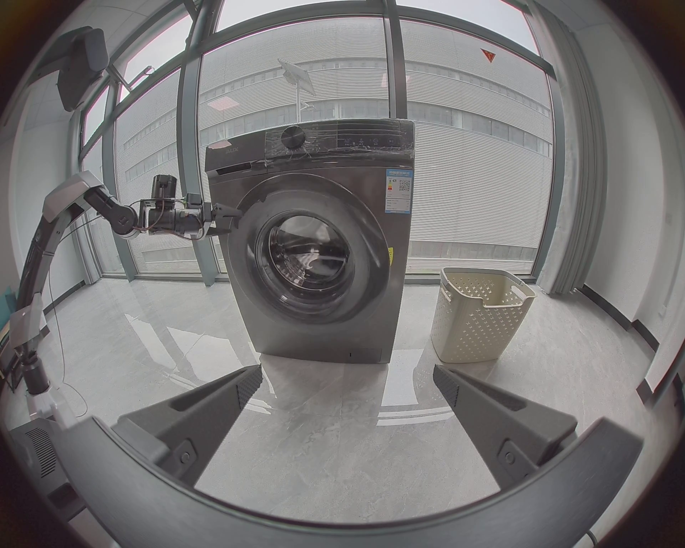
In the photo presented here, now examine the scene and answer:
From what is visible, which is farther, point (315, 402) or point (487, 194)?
point (487, 194)

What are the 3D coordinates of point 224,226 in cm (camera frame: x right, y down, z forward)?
(-33.8, -13.5, 46.6)

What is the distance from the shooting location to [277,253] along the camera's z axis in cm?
57.6

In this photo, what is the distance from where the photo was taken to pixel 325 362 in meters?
0.73

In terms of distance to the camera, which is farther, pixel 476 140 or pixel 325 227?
pixel 476 140

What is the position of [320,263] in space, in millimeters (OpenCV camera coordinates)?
(-72, -30, 588)

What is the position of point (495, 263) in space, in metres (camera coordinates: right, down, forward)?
(1.219, -0.081, 1.222)

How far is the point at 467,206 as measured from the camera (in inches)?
41.34

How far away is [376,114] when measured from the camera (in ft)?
2.99

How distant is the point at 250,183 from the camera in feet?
1.46

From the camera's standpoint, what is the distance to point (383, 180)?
419 mm

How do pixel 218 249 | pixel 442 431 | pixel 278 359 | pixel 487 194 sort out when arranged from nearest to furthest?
pixel 442 431, pixel 278 359, pixel 487 194, pixel 218 249

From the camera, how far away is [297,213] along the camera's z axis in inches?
19.24

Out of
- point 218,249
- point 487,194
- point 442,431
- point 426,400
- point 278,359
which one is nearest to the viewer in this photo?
point 442,431

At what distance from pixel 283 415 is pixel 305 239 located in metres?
0.60

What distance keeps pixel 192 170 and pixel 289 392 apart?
1.59 metres

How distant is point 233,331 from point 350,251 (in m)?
0.82

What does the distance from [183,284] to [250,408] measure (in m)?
1.51

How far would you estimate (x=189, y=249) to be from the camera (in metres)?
1.39

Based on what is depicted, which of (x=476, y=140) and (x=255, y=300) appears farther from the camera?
(x=476, y=140)

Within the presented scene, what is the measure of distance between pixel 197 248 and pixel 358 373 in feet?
4.75

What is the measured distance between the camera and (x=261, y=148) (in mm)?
398

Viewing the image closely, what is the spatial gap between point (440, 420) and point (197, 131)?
86.38 inches
